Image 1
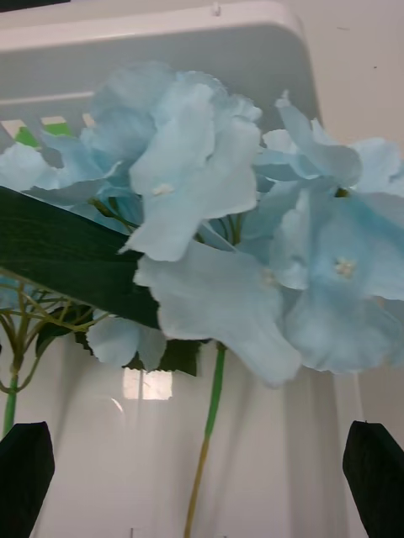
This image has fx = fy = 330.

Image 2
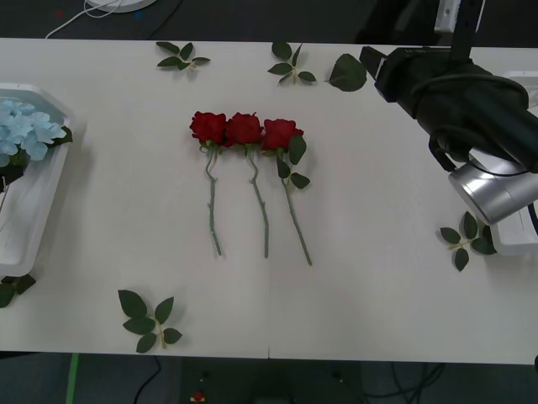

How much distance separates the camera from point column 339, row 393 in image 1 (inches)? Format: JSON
{"estimate_in": 6.6}
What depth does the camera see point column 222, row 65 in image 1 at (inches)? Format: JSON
{"estimate_in": 6.1}
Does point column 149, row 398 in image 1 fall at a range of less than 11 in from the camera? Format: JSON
{"estimate": true}
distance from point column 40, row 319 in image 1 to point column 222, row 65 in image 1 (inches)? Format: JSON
{"estimate_in": 6.5}
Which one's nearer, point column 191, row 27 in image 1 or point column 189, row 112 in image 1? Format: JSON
{"estimate": "point column 189, row 112 in image 1"}
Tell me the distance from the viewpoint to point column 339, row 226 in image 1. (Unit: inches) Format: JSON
{"estimate_in": 3.6}
